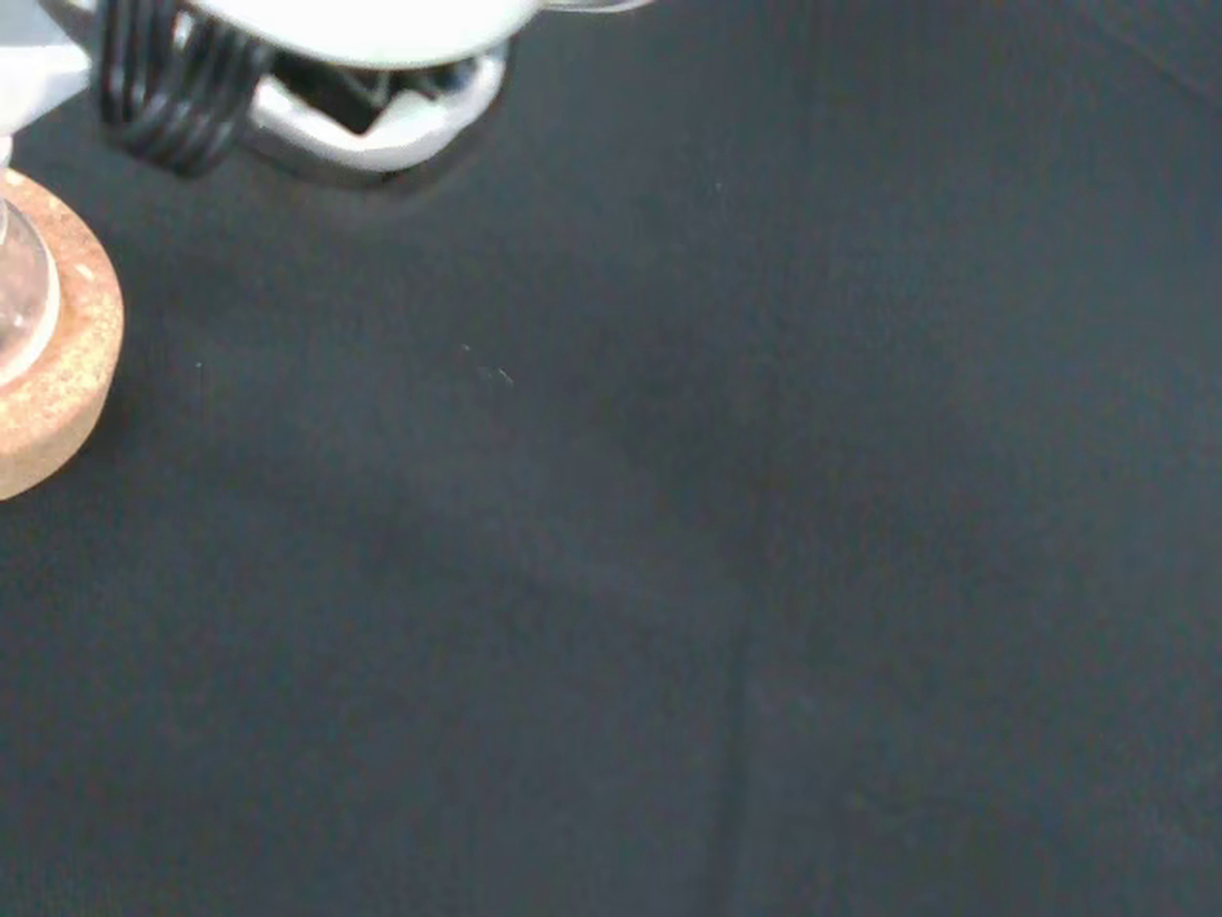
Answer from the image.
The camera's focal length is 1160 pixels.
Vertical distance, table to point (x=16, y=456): 2.5 centimeters
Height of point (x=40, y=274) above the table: 4.1 centimeters
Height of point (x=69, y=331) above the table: 3.1 centimeters
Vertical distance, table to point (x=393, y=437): 0.0 centimeters
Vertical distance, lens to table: 29.2 centimeters
